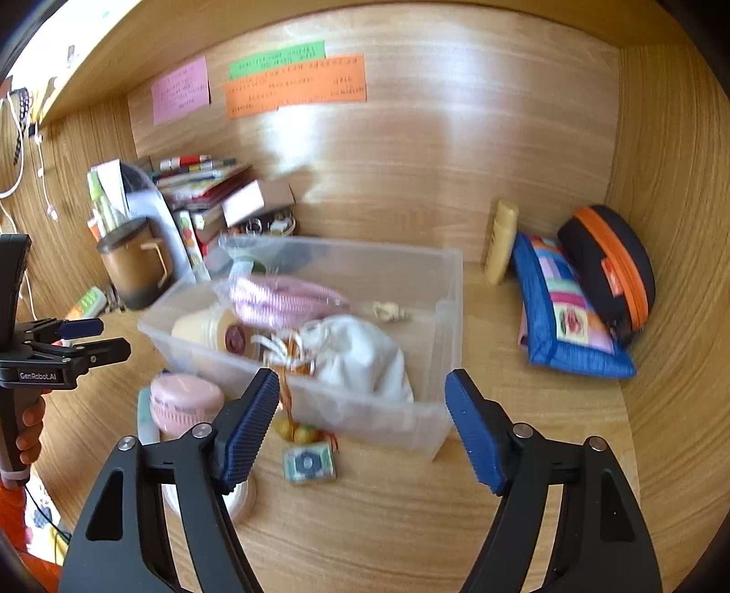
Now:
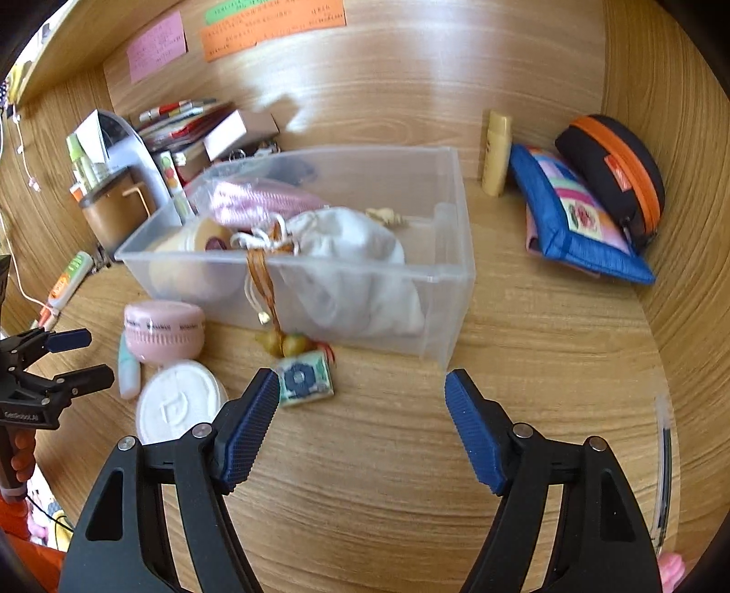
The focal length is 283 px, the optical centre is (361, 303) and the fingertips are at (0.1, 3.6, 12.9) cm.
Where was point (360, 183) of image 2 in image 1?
[369, 272]
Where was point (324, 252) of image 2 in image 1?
[336, 373]
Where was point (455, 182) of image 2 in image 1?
[456, 284]
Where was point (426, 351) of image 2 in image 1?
[415, 447]
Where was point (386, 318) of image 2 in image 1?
[384, 419]
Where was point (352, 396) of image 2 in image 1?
[351, 480]
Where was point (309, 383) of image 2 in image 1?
[315, 469]
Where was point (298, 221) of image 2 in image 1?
[313, 333]
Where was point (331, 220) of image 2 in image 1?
[343, 336]
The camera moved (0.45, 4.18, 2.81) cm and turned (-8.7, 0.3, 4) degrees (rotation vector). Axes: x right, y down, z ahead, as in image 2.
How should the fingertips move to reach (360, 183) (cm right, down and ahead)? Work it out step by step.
In image 1: (369, 272)
Lens distortion: too large to triangulate
Depth ≈ 24.8 cm
Right of the camera ≈ -0.1 cm
Down from the camera ≈ -11.2 cm
Offset = (right, down, depth) - fingertips = (-0.1, -11.2, 24.8) - (0.1, 3.6, 12.9) = (-0.2, -14.8, 11.9) cm
Would closing now pinch that exact spot? no
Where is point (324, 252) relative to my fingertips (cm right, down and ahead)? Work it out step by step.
In image 1: (336, 373)
Lens distortion: small
Corrected for the turn = (336, 373) rotated by (8.7, -0.3, -4) degrees = (339, 330)
Disparity in y = 330 - 252 = 78 px
Pixels from centre = 330 - 303 = 27 px
Depth = (focal length · move down - pixels from centre · move ahead) / disparity = (283 · 4.18 - 27 · 2.81) / 78 = (1182.94 - 75.87) / 78 = 1107.07 / 78 = 14.2 cm
Right of the camera = (x - centre x) · depth / focal length = (324 - 361) · 14.2 / 283 = -1.9 cm
Down from the camera = (y - centre y) · depth / focal length = (252 - 303) · 14.2 / 283 = -2.6 cm
Offset = (right, down, depth) - fingertips = (-1.9, -2.6, 14.2) - (0.1, 3.6, 12.9) = (-2.0, -6.2, 1.3) cm
Would closing now pinch that exact spot? no
